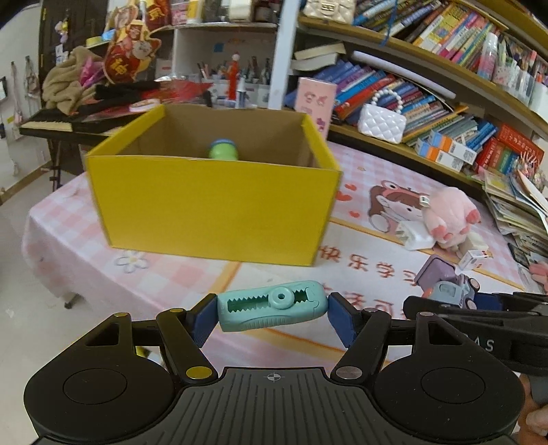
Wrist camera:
Of pixel column 321, row 71 and pixel column 373, row 356, nearest the camera position is pixel column 373, row 356.
The photo places pixel column 410, row 169 at a depth of 62.6 cm.
The distance from pixel column 131, row 274 to pixel column 346, row 138 is 64.1 cm.
Weighing pixel column 131, row 274 against pixel column 346, row 138 for camera distance, the nearer is pixel column 131, row 274.
The 3D distance between pixel column 321, row 71 and pixel column 410, row 169 comes to 37.8 cm.
Pixel column 373, row 356 and pixel column 194, row 132 sit about 40.1 cm from each other.
The scene depth at pixel column 204, row 278 is 25.0 cm.
The z-distance from the camera to pixel column 194, row 132 is 37.3 cm.
